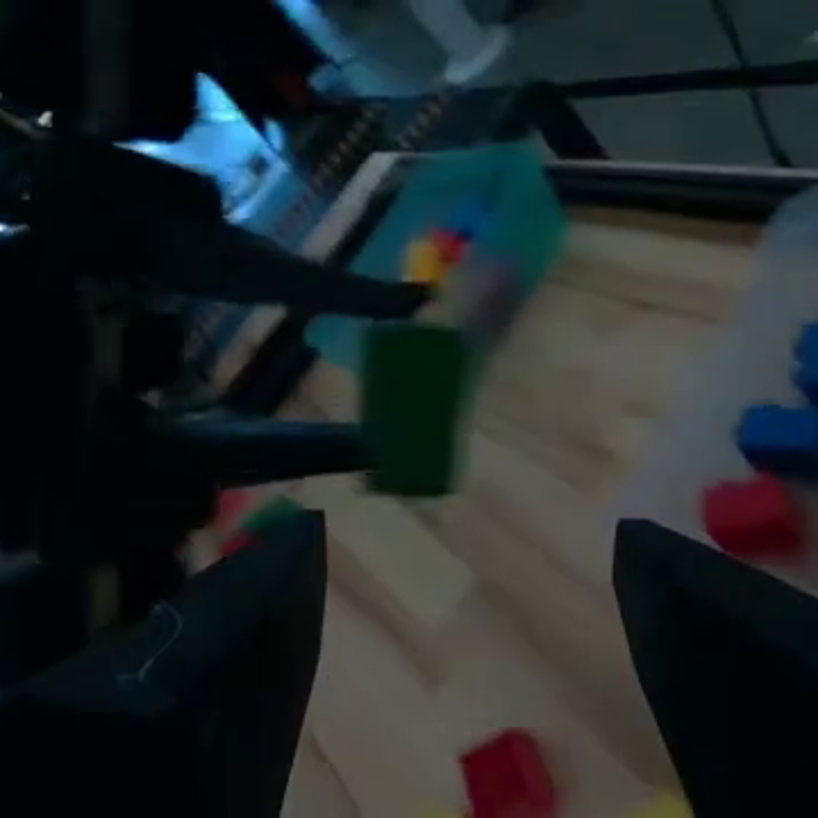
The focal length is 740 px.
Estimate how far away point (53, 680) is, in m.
0.060
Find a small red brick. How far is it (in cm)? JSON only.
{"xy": [748, 510], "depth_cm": 29.6}
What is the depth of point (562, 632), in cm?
35.9
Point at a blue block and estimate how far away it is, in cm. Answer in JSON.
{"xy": [782, 435], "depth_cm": 30.4}
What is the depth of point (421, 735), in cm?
38.0
